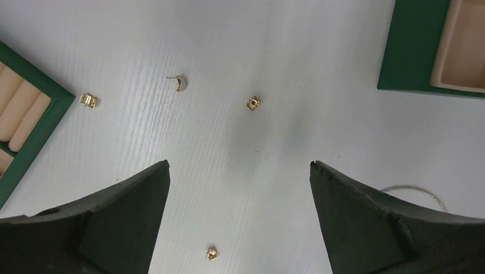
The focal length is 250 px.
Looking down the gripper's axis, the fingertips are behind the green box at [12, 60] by 95 millimeters.
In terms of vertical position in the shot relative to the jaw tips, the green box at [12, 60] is further up.
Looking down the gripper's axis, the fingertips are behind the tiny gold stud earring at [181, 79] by 95 millimeters.
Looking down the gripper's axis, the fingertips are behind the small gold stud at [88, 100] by 83 millimeters.
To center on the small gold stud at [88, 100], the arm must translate left.
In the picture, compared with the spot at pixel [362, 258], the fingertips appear higher.
